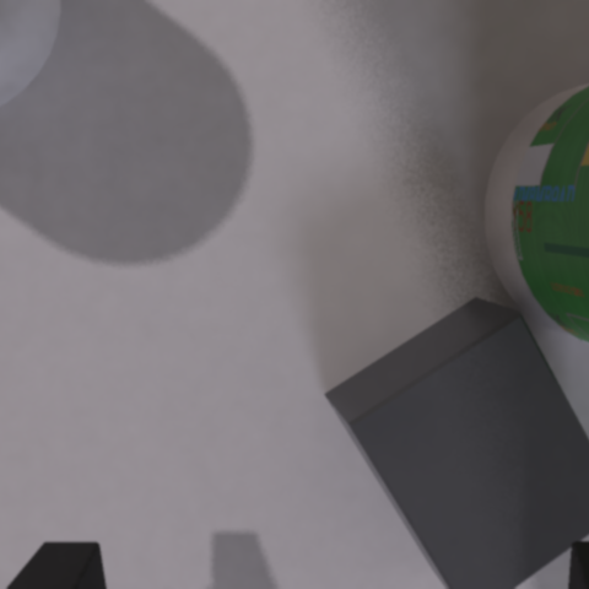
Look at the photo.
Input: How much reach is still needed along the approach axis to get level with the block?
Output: Something like 1.6in.
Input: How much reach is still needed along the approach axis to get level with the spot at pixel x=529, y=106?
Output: Something like 3.3in.
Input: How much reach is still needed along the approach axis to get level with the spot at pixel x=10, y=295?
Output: Something like 2.0in.
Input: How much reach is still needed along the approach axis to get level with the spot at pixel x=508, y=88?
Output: Something like 3.3in.
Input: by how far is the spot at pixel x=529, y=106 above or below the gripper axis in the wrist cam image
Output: Roughly 1.9in up.
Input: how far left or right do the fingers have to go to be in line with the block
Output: Roughly 0.9in to the right.
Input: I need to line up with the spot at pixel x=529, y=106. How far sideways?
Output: Probably 1.4in to the right.
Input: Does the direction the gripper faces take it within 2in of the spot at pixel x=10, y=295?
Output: Nope.
